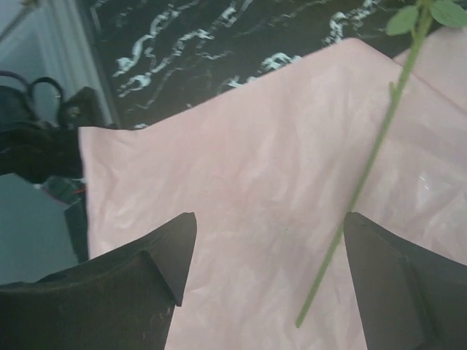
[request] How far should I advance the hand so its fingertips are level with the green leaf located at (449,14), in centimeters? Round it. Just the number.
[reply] 18
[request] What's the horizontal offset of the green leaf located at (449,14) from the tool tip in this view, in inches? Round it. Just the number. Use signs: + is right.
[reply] +6
